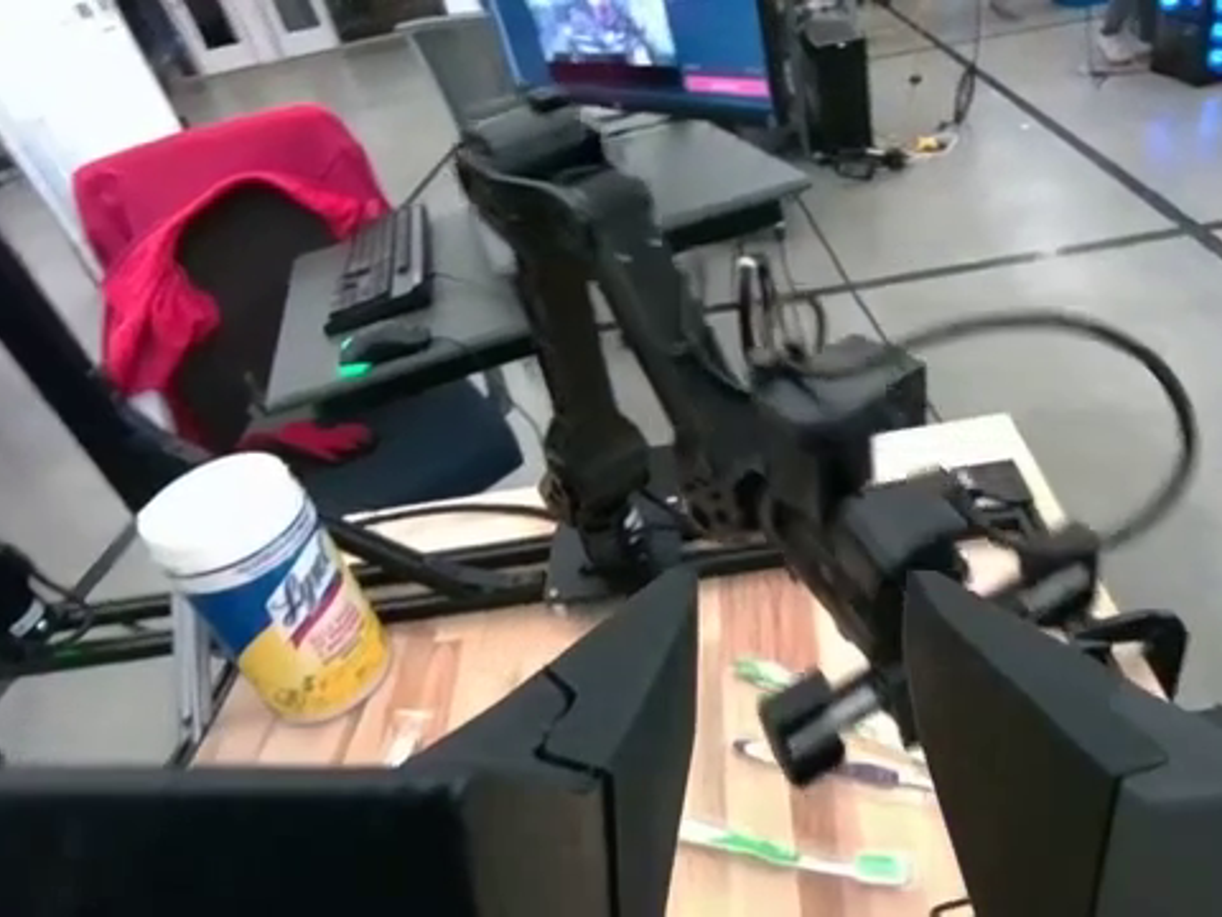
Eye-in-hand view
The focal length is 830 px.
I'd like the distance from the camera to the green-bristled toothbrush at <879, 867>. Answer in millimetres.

519

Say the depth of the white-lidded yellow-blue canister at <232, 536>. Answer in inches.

23.3

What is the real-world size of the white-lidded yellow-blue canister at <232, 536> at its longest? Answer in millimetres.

227

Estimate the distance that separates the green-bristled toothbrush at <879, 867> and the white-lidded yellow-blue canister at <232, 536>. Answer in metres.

0.500

